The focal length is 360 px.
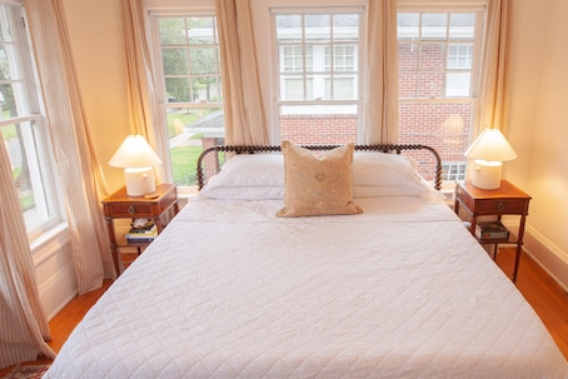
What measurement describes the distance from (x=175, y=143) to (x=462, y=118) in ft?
8.45

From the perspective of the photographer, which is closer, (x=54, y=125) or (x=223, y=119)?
(x=54, y=125)

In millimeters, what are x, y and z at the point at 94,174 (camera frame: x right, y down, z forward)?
(-1458, -127, 2827)

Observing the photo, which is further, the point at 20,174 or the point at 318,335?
the point at 20,174

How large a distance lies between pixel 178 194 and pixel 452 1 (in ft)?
9.19

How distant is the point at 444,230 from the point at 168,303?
155 cm

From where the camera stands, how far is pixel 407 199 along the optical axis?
100 inches

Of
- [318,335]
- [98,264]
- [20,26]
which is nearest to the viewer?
[318,335]

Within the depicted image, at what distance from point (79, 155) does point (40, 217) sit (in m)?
0.54

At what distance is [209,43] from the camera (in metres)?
2.95

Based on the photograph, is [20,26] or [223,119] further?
[223,119]

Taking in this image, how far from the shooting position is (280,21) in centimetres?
288

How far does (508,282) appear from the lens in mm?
1636

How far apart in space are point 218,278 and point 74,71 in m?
1.87

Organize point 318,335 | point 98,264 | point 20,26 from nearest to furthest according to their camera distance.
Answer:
point 318,335, point 20,26, point 98,264

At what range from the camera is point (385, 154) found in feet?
9.11

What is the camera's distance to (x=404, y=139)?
3153 mm

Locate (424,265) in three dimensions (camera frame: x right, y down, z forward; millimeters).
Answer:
(699, 371, 1788)

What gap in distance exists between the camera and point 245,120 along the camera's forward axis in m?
2.97

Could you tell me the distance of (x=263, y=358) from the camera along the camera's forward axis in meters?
1.30

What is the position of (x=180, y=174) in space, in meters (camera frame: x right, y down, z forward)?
(-0.96, -0.15, 3.41)

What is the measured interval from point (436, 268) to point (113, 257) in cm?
237

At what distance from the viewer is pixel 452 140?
10.4ft
